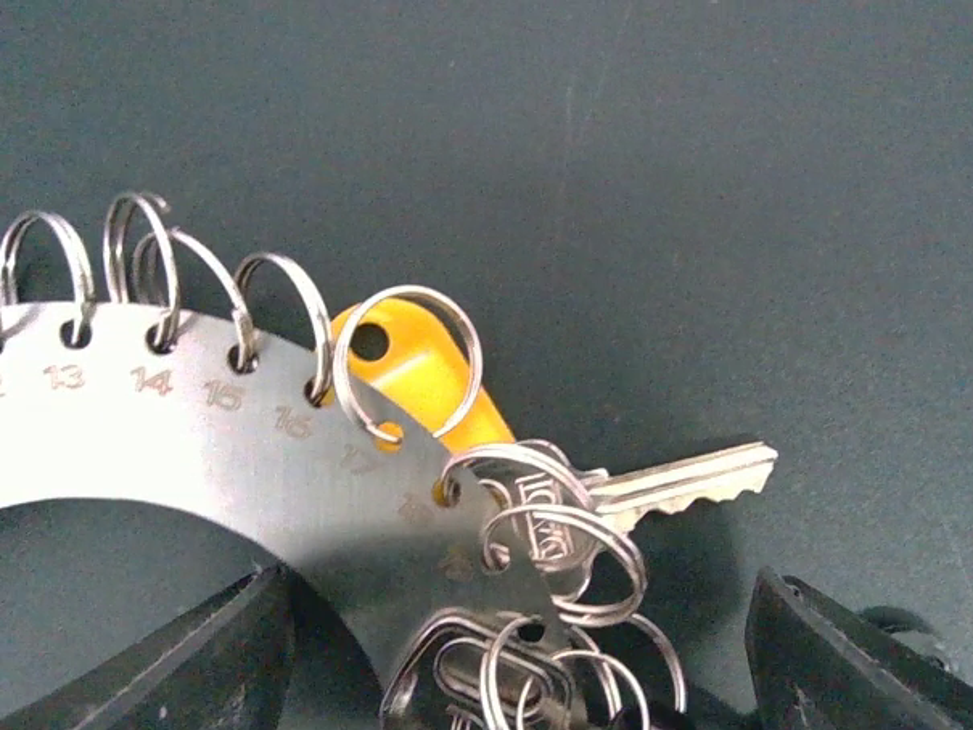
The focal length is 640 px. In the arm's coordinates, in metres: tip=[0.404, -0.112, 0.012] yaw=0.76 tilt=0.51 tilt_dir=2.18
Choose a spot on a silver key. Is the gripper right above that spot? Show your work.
Silver key: at (684, 483)
Going straight down, the gripper lands at: (520, 609)
Gap right in the image: about 0.025 m
Gap up in the image: about 0.019 m
Image right, in the arm's axes = (cos(yaw), sin(yaw)) = (cos(0.76), sin(0.76)) = (0.725, 0.689)
Image up, in the arm's axes = (-sin(yaw), cos(yaw)) = (-0.689, 0.725)
Move = gap right * image right + gap up * image up = 0.025 * (0.725, 0.689) + 0.019 * (-0.689, 0.725) = (0.005, 0.031) m
Target = tip + move = (0.404, -0.112) + (0.005, 0.031) = (0.409, -0.081) m
Distance to move = sqrt(0.005^2 + 0.031^2) = 0.031 m
Lined up (within 0.02 m)? 0.031 >= 0.02, so no
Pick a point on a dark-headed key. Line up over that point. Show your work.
Dark-headed key: at (459, 708)
Going straight down, the gripper lands at: (520, 609)
Gap right in the image: about -0.010 m
Gap up in the image: about -0.010 m
Image right, in the arm's axes = (cos(yaw), sin(yaw)) = (cos(0.76), sin(0.76)) = (0.725, 0.689)
Image up, in the arm's axes = (-sin(yaw), cos(yaw)) = (-0.689, 0.725)
Move = gap right * image right + gap up * image up = -0.010 * (0.725, 0.689) + (-0.010) * (-0.689, 0.725) = (0.000, -0.014) m
Target = tip + move = (0.404, -0.112) + (0.000, -0.014) = (0.404, -0.126) m
Distance to move = sqrt(0.000^2 + (-0.014)^2) = 0.014 m
Lined up already (within 0.02 m)? 0.014 < 0.02, so yes
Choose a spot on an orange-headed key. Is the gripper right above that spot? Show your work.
Orange-headed key: at (431, 386)
Going straight down, the gripper lands at: (520, 609)
Gap right in the image: about -0.014 m
Gap up in the image: about 0.034 m
Image right, in the arm's axes = (cos(yaw), sin(yaw)) = (cos(0.76), sin(0.76)) = (0.725, 0.689)
Image up, in the arm's axes = (-sin(yaw), cos(yaw)) = (-0.689, 0.725)
Move = gap right * image right + gap up * image up = -0.014 * (0.725, 0.689) + 0.034 * (-0.689, 0.725) = (-0.034, 0.015) m
Target = tip + move = (0.404, -0.112) + (-0.034, 0.015) = (0.370, -0.097) m
Distance to move = sqrt((-0.034)^2 + 0.015^2) = 0.037 m
Lined up (within 0.02 m)? 0.037 >= 0.02, so no
